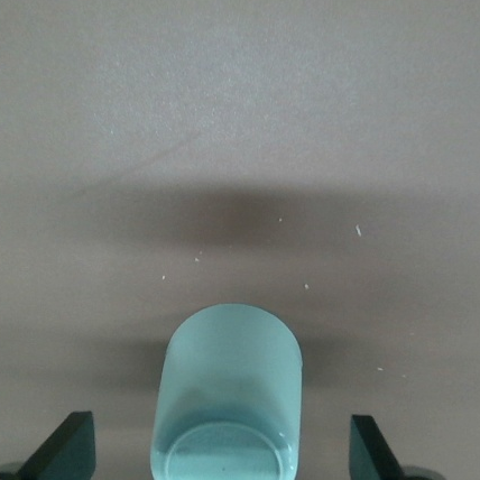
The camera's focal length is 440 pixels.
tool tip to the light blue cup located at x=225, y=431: 0.8 centimetres
